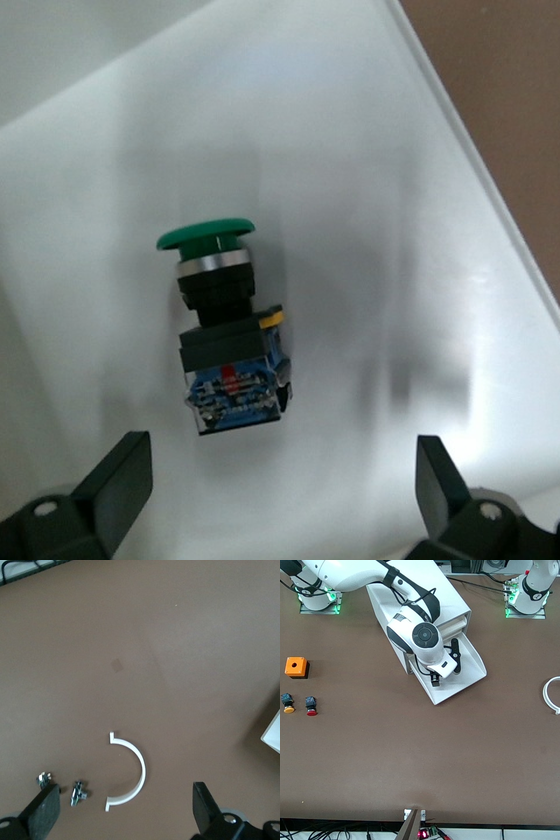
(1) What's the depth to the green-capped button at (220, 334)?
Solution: 0.173 m
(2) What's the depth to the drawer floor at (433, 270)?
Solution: 0.187 m
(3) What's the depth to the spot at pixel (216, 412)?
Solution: 0.174 m
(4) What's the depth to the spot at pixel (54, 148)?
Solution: 0.223 m
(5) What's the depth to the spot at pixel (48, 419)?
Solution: 0.223 m
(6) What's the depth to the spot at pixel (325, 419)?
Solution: 0.197 m
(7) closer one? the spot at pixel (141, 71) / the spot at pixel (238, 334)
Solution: The spot at pixel (238, 334)
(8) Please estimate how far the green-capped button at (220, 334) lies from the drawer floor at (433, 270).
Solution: 0.092 m
